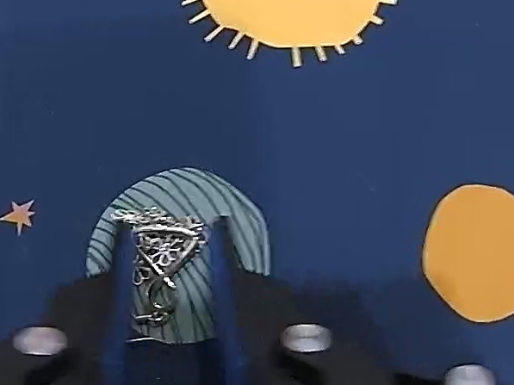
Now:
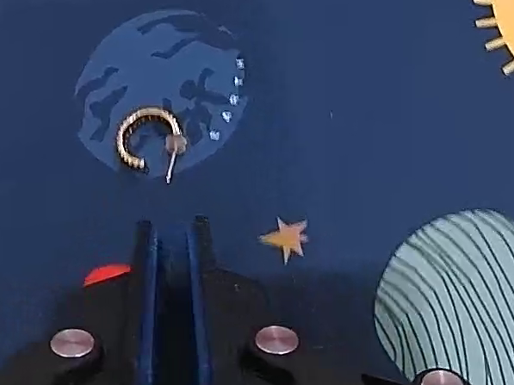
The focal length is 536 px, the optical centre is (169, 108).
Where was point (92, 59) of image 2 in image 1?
out of view
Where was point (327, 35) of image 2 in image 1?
[53, 47]
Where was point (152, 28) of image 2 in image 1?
out of view
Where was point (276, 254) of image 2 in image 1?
[12, 229]
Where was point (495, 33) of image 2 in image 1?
[199, 7]
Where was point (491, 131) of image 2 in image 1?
[188, 96]
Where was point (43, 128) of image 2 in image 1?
out of view
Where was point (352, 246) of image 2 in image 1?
[67, 214]
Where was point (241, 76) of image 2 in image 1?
out of view
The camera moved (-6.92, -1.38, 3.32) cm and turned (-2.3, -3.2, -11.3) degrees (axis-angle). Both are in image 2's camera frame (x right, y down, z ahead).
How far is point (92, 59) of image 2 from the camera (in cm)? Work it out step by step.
Match in image 1: out of view, so can't triangulate
Depth ~ 16.1 cm
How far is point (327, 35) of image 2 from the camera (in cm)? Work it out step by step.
Match in image 1: (53, 47)
Lens distortion: too large to triangulate
Depth ~ 14.7 cm
